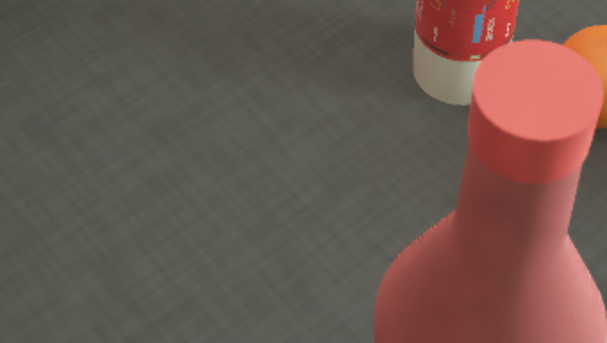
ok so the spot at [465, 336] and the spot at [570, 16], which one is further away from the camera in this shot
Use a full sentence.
Of the spot at [465, 336] and the spot at [570, 16], the camera is farther from the spot at [570, 16].
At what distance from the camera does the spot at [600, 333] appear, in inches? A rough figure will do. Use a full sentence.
From where the picture was taken, the spot at [600, 333] is about 12 inches away.
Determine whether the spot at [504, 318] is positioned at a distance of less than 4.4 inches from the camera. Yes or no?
No
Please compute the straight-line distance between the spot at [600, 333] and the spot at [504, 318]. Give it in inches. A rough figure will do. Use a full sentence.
In the real scene, the spot at [600, 333] and the spot at [504, 318] are separated by 2 inches, point to point.
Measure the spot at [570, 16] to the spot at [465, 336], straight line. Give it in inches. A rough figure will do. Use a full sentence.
Measured in 3D, the distance from the spot at [570, 16] to the spot at [465, 336] is 16 inches.
